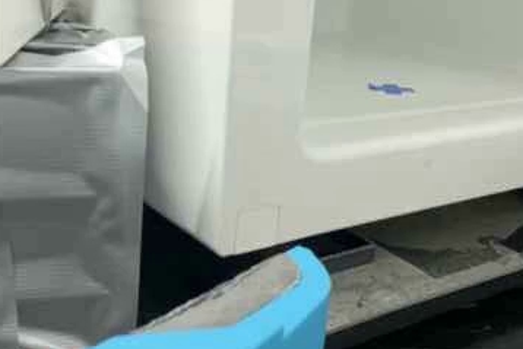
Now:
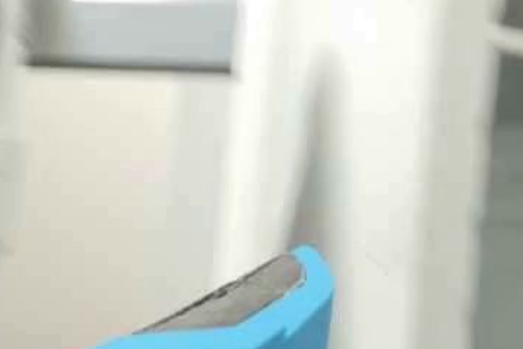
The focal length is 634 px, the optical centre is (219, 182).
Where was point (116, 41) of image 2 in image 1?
out of view
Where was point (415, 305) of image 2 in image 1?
out of view
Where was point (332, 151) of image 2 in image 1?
out of view
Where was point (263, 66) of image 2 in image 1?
out of view
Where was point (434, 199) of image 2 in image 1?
out of view
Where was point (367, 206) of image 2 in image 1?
out of view
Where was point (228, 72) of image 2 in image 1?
out of view
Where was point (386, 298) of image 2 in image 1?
out of view
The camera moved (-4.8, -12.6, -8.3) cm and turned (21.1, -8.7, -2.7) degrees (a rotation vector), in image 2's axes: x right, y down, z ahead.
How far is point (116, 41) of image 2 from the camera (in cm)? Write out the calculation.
In image 1: out of view, so can't triangulate
Depth ≈ 34.3 cm
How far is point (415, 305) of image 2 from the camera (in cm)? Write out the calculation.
In image 1: out of view, so can't triangulate
Depth ≈ 28.3 cm
